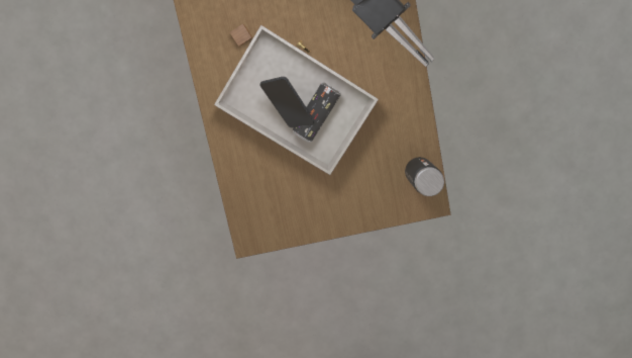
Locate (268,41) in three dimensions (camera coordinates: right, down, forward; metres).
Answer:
(-0.109, -0.312, 1.292)

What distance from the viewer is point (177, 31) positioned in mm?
2073

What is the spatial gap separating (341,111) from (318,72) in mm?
106

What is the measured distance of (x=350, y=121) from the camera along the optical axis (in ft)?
4.39

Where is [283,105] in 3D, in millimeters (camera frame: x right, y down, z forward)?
(-72, -161, 1250)

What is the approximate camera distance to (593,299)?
92.45 inches

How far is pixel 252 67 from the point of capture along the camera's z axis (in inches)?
51.34

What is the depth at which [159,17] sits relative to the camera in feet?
6.76

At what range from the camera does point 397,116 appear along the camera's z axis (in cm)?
134.0

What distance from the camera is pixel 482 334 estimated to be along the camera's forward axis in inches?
93.35

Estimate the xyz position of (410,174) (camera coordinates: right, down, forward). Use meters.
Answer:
(0.215, -0.011, 1.298)

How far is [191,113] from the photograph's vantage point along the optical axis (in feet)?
7.03

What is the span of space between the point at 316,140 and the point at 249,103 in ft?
0.58

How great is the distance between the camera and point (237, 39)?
4.130 ft

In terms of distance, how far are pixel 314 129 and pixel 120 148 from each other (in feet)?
3.75

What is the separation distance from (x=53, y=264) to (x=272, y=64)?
1.46 m
